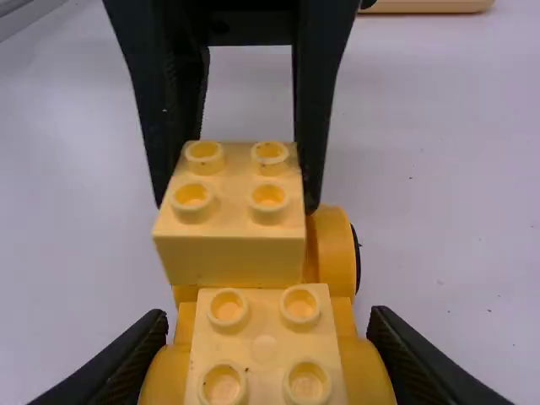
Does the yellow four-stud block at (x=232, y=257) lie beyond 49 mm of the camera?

yep

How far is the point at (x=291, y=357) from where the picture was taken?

about 68 mm

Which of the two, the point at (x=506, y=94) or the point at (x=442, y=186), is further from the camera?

the point at (x=506, y=94)

